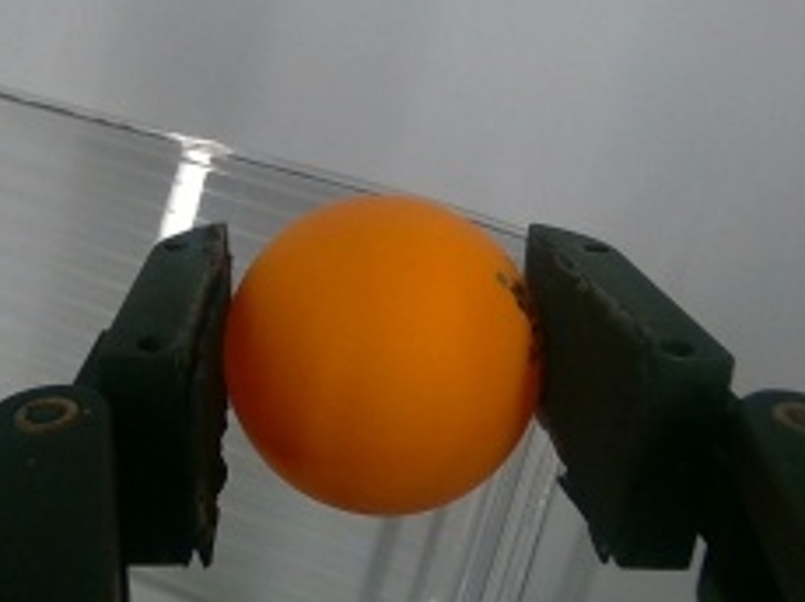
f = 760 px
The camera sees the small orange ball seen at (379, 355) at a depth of 3 inches.
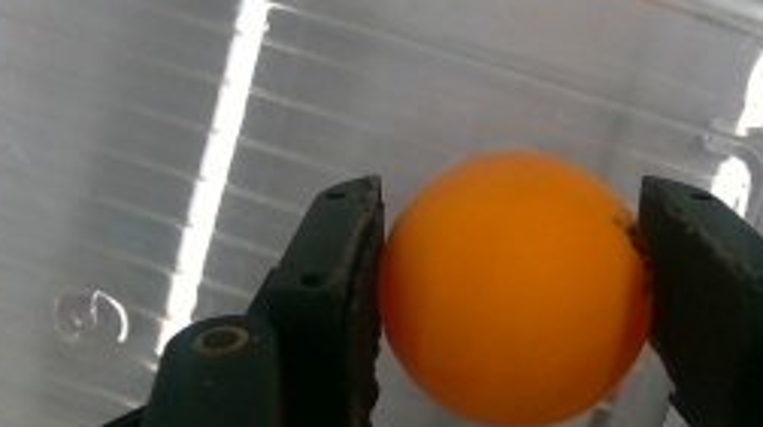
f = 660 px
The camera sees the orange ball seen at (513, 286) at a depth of 3 inches.
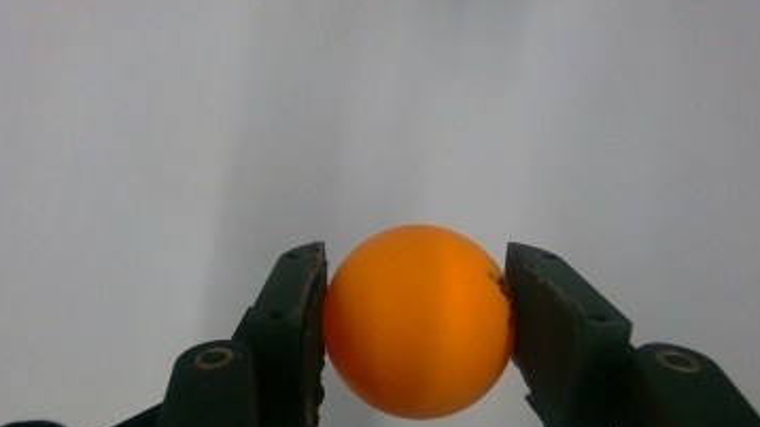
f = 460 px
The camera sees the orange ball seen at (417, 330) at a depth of 3 inches.
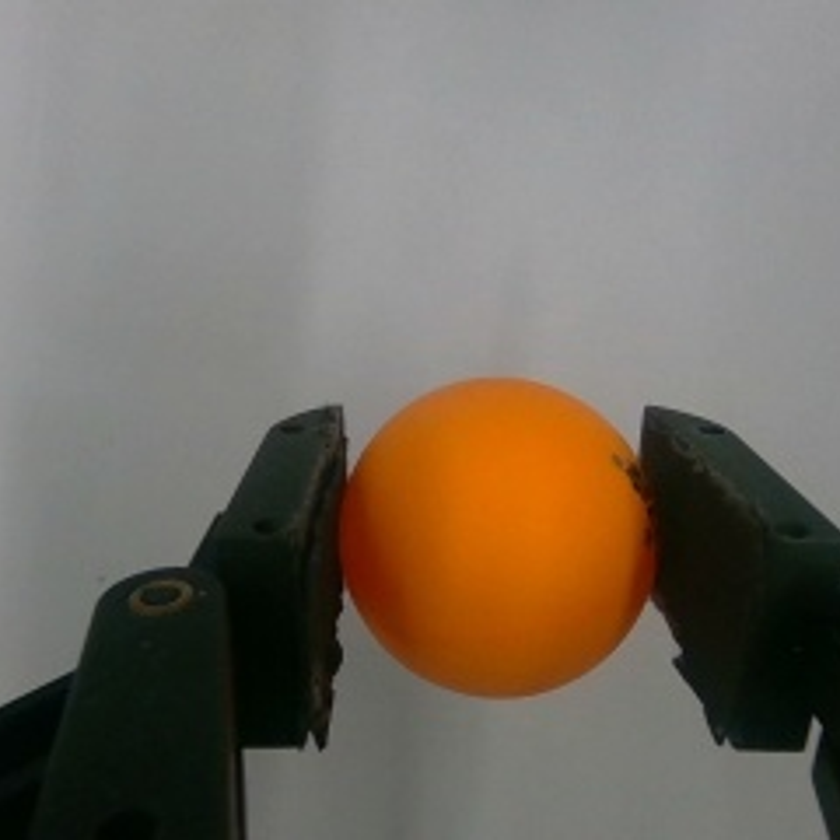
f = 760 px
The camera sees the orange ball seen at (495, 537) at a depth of 3 inches.
